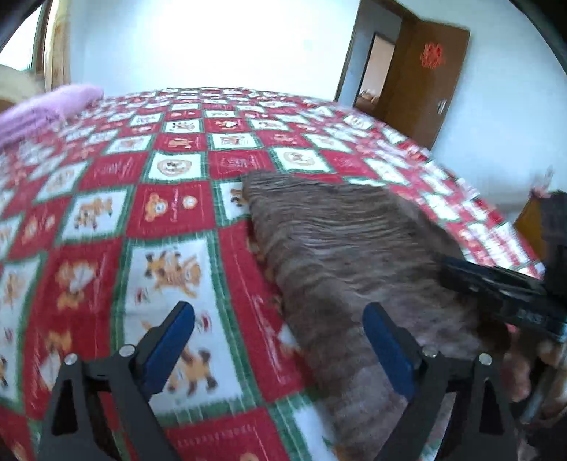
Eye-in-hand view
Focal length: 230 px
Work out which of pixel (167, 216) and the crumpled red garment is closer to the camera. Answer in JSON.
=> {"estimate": null}
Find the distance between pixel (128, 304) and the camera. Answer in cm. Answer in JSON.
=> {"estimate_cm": 13}
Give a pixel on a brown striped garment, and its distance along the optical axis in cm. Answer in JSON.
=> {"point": [342, 249], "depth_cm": 20}
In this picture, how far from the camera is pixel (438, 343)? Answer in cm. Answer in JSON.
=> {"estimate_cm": 14}
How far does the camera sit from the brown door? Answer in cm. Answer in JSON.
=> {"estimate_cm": 170}
